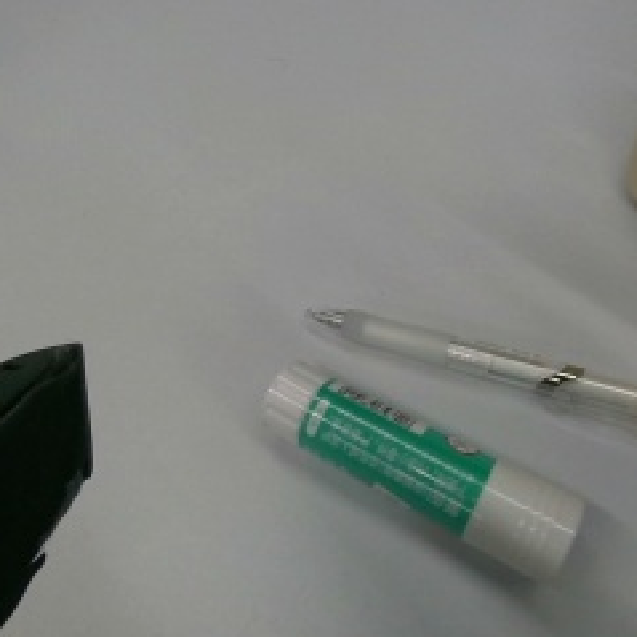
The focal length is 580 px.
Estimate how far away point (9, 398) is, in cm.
7.2
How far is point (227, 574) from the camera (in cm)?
18.3
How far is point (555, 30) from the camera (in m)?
0.252
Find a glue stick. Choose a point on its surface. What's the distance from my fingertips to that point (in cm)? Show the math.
Where the fingertips would meet: at (351, 364), depth ≈ 11.2 cm
Glue stick: at (507, 513), depth ≈ 15.6 cm
Forward = object depth − fingertip depth = 15.6 − 11.2 = 4.4 cm
Right of the fingertips ≈ 4.6 cm
Down from the fingertips ≈ 4.3 cm
Distance = √(forward² + right² + down²) = √(4.4² + 4.6² + 4.3²) = 7.7 cm
